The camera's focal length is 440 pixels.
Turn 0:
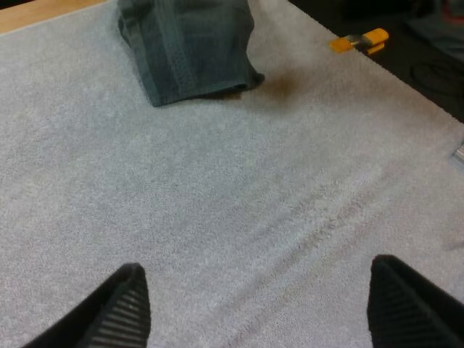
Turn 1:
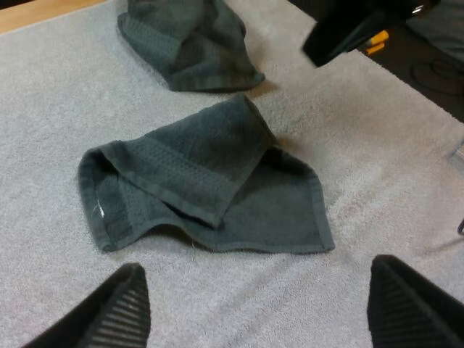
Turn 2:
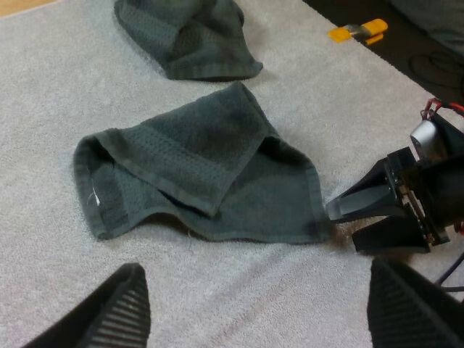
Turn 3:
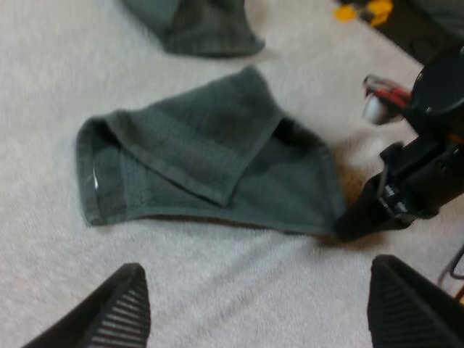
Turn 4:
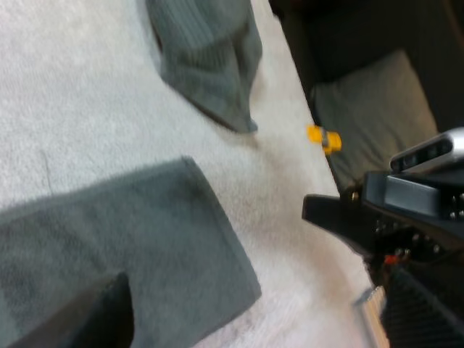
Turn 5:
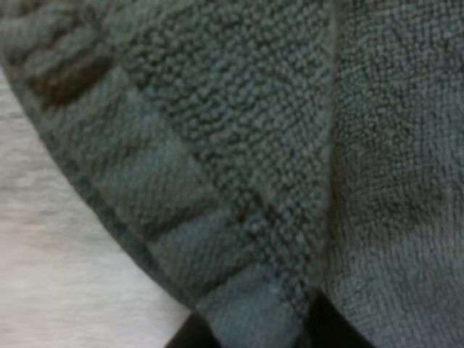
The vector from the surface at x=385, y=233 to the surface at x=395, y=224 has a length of 0.4 centimeters.
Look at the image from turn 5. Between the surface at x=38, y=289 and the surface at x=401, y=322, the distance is 11.1 centimeters.
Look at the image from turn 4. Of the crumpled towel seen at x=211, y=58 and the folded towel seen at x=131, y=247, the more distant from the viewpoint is the crumpled towel.
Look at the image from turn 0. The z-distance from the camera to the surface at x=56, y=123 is 52.2 centimeters.
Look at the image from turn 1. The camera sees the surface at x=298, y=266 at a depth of 46.2 centimeters.
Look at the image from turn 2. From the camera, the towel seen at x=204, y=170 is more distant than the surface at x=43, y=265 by 7.1 centimeters.
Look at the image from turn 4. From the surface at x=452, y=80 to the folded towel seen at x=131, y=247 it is 104.1 centimeters.
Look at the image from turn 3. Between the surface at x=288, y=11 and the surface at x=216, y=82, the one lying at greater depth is the surface at x=288, y=11.
